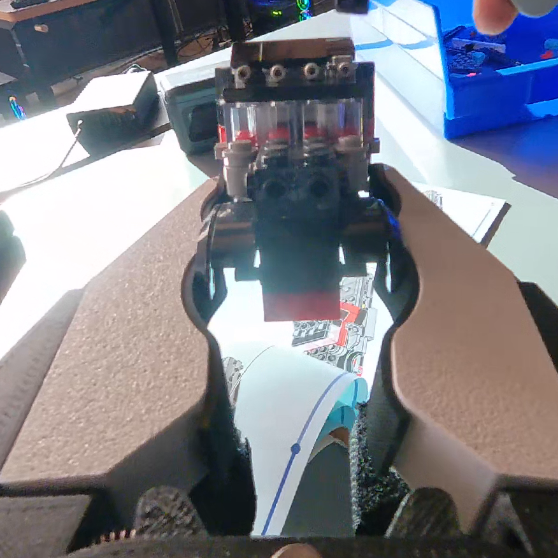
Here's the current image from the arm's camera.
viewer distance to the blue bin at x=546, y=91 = 0.362m
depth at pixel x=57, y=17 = 1.788m
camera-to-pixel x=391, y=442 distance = 0.075m
